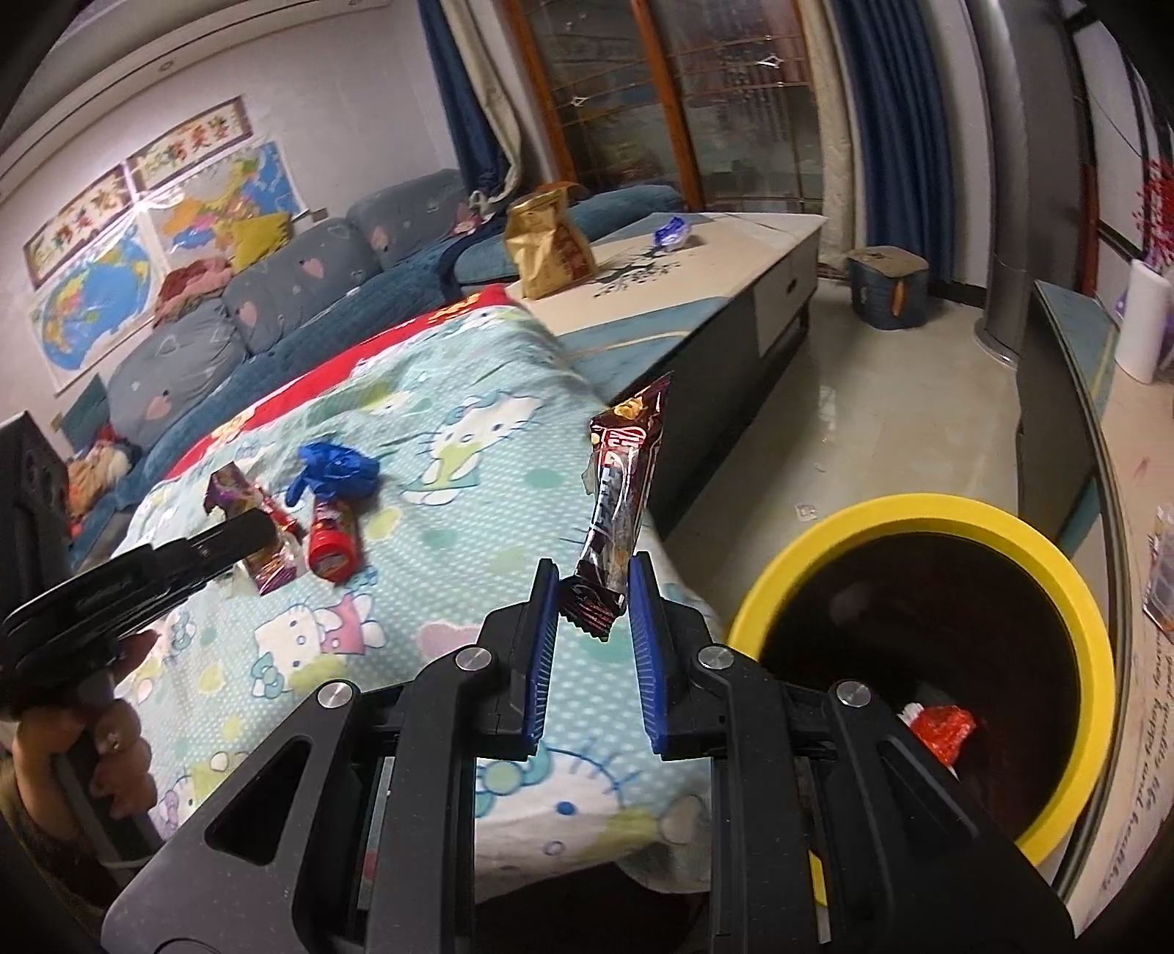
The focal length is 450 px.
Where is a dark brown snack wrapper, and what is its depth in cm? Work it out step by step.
Position in the image: (620, 492)
Opposite edges: (590, 635), (632, 395)
Size in the image = sqrt((632 - 590)**2 + (635 - 395)**2) = 244 px
Actual size ~ 7.2 cm
Distance from the camera = focal length * actual size / size in the image = 450 * 7.2 / 244 = 13.3 cm
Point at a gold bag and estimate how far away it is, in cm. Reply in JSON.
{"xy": [547, 243], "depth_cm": 95.3}
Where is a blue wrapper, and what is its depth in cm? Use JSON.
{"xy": [671, 232], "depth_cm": 108.0}
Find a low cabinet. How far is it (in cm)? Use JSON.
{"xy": [734, 294], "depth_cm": 79.6}
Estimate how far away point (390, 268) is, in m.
2.42
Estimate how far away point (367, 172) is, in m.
2.41
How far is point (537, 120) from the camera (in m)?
2.12
